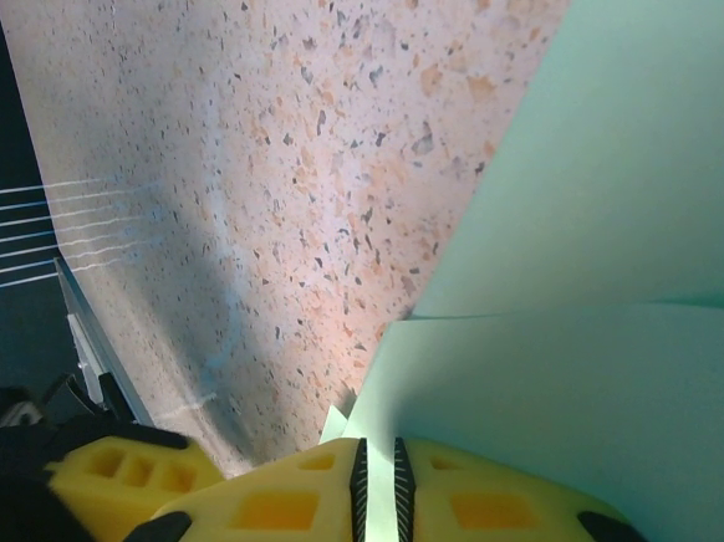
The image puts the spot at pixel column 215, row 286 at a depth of 16 cm.
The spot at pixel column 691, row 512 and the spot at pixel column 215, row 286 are 14 cm apart.
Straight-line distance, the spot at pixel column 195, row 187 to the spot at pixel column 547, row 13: 12 cm.
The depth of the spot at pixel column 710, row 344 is 5 cm.
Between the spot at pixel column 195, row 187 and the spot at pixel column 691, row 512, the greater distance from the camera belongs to the spot at pixel column 195, row 187.
